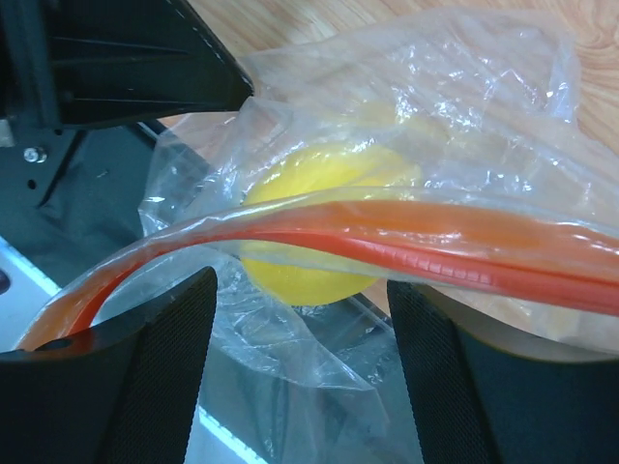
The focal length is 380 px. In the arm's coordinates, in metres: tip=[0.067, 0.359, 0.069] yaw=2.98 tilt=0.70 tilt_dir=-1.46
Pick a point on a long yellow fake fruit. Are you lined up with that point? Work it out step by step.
Long yellow fake fruit: at (325, 166)
Where the gripper would land if lowered straight down: (304, 278)
Offset right in the image ≈ 0.004 m
Offset up in the image ≈ 0.044 m
Image right, in the arm's axes = (cos(yaw), sin(yaw)) = (cos(2.98), sin(2.98)) = (-0.987, 0.161)
Image up, in the arm's axes = (-sin(yaw), cos(yaw)) = (-0.161, -0.987)
Move = offset right · image right + offset up · image up = 0.004 · (-0.987, 0.161) + 0.044 · (-0.161, -0.987) = (-0.011, -0.043) m
Target = tip + move = (0.067, 0.359) + (-0.011, -0.043) = (0.056, 0.316) m
Distance to move = √((-0.011)² + (-0.043)²) = 0.044 m
Lined up (within 0.02 m)? 0.044 ≥ 0.02, so no
